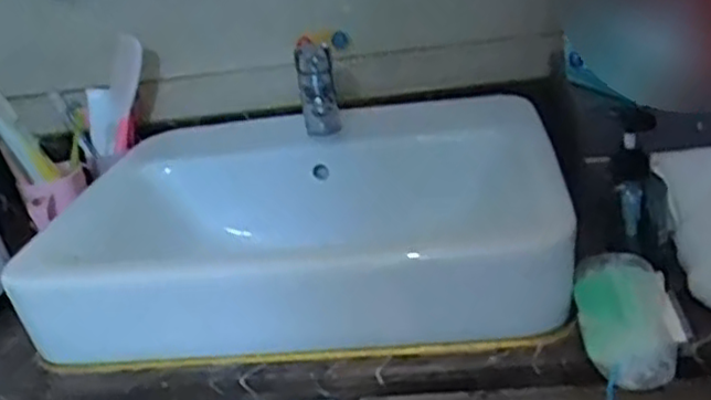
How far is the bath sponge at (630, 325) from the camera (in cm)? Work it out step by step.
Edges: (606, 252), (652, 389)
Physical size ≈ 12.1 cm
Apparent size = √((652 - 606)² + (389 - 252)²) = 145 px
Focal length ≈ 760 px
Distance from the camera = focal length · physical size / apparent size = 760 · 12.1 / 145 = 63.4 cm
